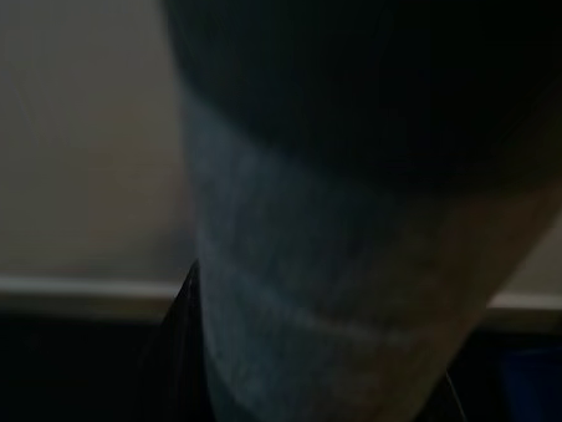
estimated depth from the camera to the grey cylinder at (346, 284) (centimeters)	5
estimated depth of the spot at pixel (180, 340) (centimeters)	7
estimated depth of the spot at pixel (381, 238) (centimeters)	5
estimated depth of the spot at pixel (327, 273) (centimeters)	5
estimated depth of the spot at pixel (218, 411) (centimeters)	7
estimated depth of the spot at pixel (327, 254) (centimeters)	5
